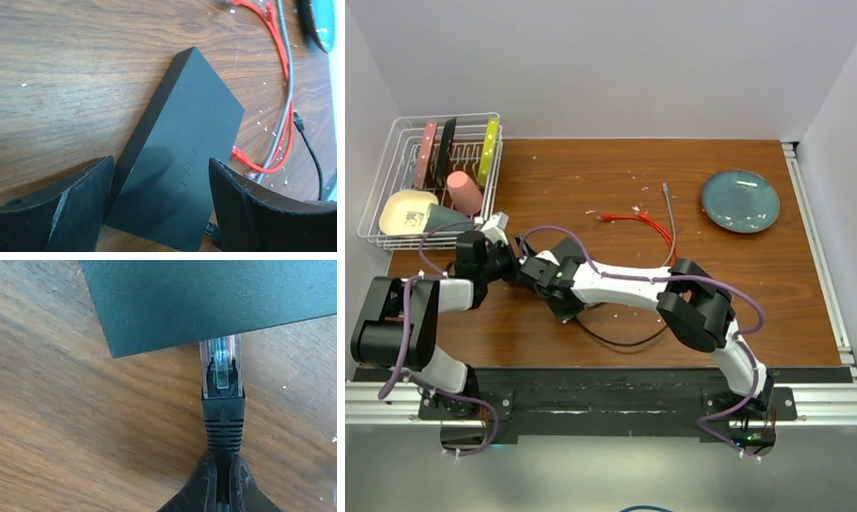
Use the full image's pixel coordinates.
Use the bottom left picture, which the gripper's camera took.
- Judge whether point (305, 375) lies more than 12 inches away from the camera.
= no
- How far off is the black plug at (222, 383) from point (322, 331) in inches?
= 1.5
- Next: the black plug at (222, 383) or point (322, 505), which is closer to the camera?
= black plug at (222, 383)
- Is distance camera to point (206, 457) smaller than 2.5 inches?
= no
